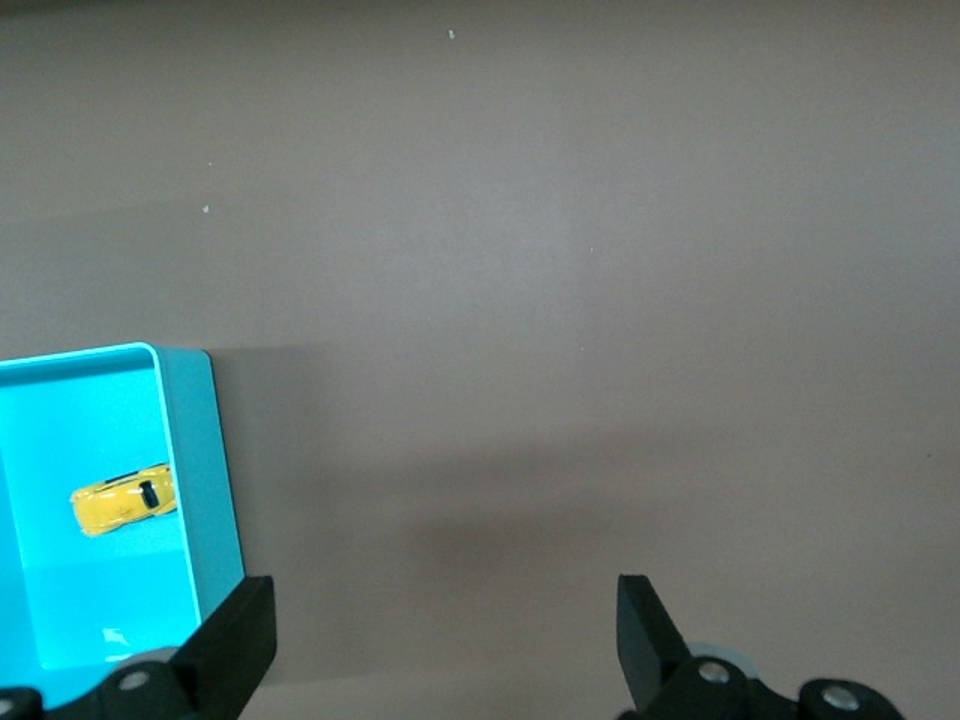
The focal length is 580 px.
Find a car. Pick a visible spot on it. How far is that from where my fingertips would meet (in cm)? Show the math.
Where the fingertips would meet: at (448, 586), depth: about 16.4 cm
Car: at (128, 498), depth: about 53.6 cm
Forward = object depth - fingertip depth = 53.6 - 16.4 = 37.2 cm
Right of the fingertips: about -32.1 cm
Down from the fingertips: about 6.1 cm
Total distance = sqrt(forward^2 + right^2 + down^2) = sqrt(37.2^2 + (-32.1)^2 + 6.1^2) = 49.5 cm
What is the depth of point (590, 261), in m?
0.543
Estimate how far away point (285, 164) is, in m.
0.543
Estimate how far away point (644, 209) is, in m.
0.538
